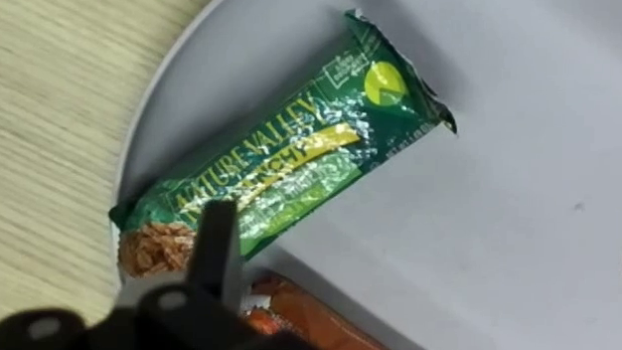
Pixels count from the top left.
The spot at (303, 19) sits twenty-four centimetres from the camera.
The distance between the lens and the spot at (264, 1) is twenty-four centimetres.
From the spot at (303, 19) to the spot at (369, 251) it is nine centimetres.
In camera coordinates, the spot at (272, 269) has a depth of twenty-eight centimetres.
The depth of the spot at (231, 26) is twenty-four centimetres.
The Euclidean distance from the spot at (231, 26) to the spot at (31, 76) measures eight centimetres.
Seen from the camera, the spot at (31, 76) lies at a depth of twenty-six centimetres.
